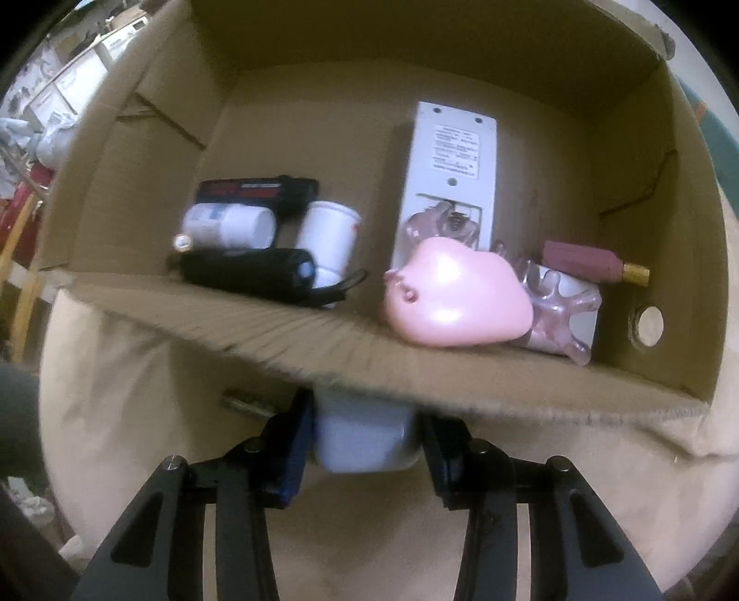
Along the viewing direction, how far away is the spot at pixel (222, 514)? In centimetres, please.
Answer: It's roughly 4.8 cm from the lens.
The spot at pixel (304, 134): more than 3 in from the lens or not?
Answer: yes
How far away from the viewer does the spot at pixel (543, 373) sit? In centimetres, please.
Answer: Roughly 7.6 cm.
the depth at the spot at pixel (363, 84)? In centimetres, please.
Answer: 13.8 cm or so.
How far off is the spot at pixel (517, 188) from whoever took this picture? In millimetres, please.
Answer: It's 132 mm away.
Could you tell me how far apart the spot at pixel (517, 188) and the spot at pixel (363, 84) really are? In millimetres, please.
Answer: roughly 118 mm
